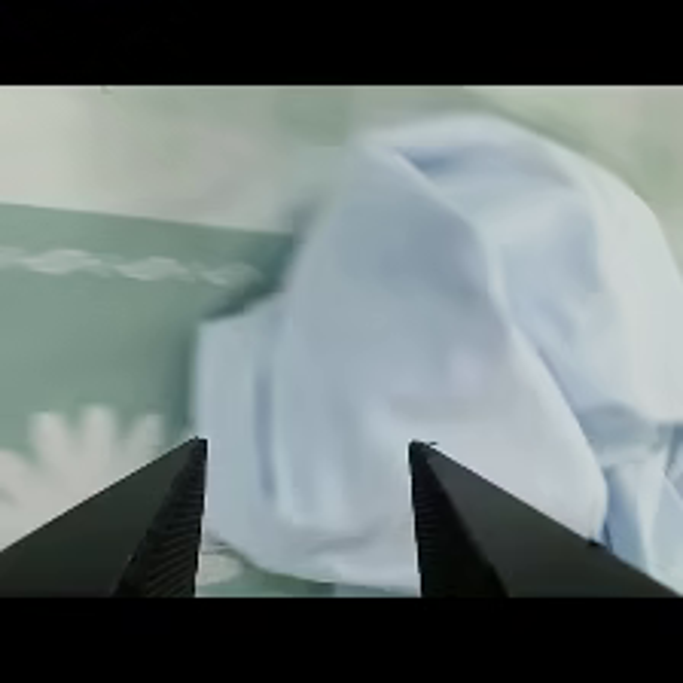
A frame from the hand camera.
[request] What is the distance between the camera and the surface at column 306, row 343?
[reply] around 12.6 in
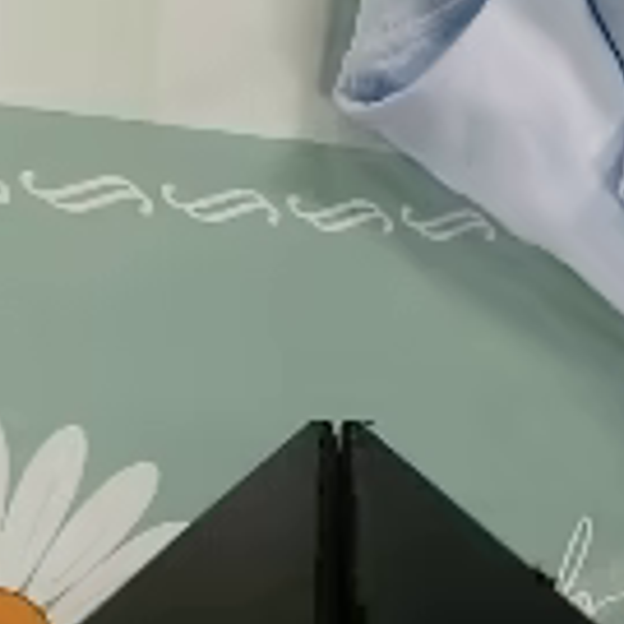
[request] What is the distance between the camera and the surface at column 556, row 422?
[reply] around 13.3 in
